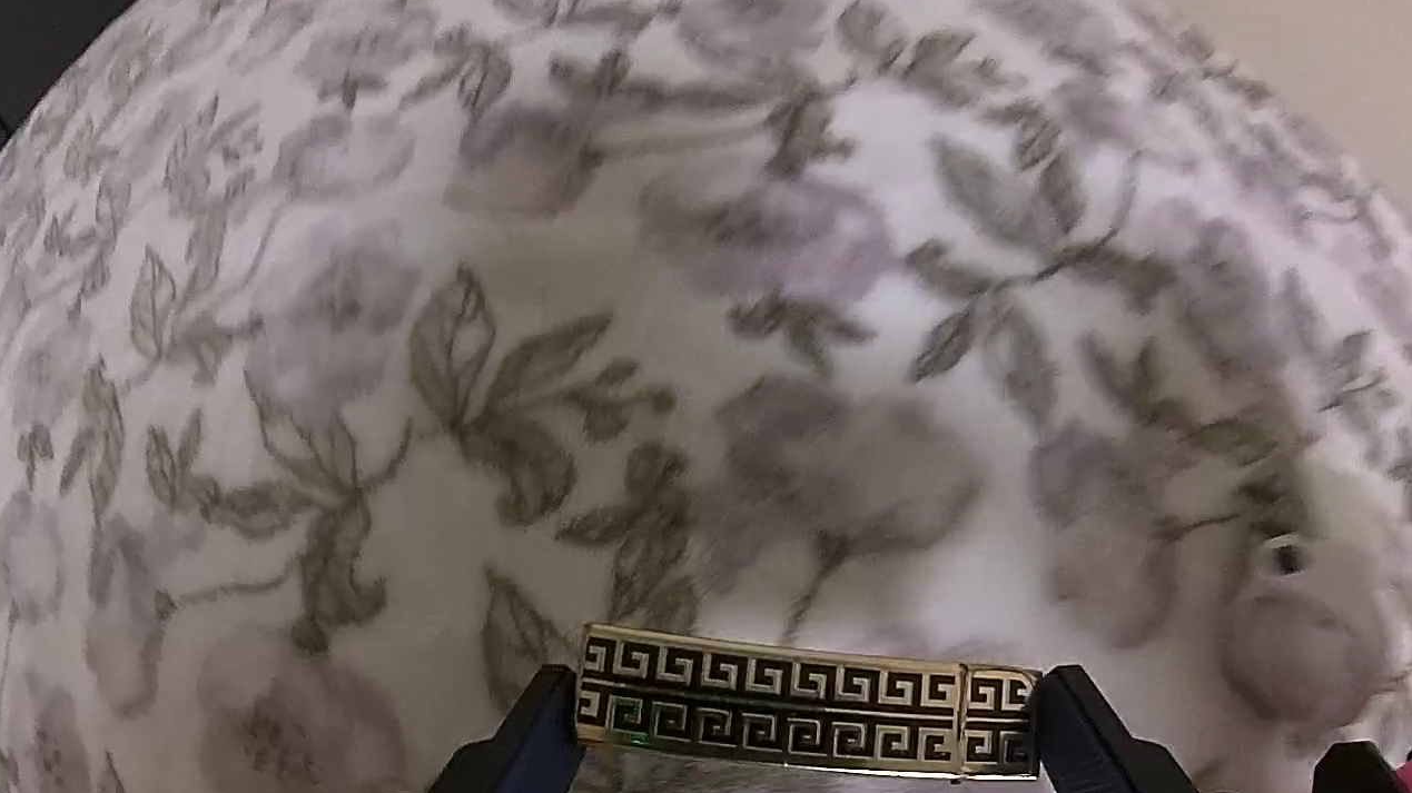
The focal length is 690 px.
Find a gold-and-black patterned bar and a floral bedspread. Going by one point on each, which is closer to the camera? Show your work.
Gold-and-black patterned bar: at (651, 691), depth ≈ 10.6 cm
Floral bedspread: at (552, 229), depth ≈ 17.9 cm
Depths: 10.6 < 17.9
Closer to the camera: gold-and-black patterned bar
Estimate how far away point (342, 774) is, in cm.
12.9
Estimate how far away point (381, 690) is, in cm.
13.7
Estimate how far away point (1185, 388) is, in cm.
19.2
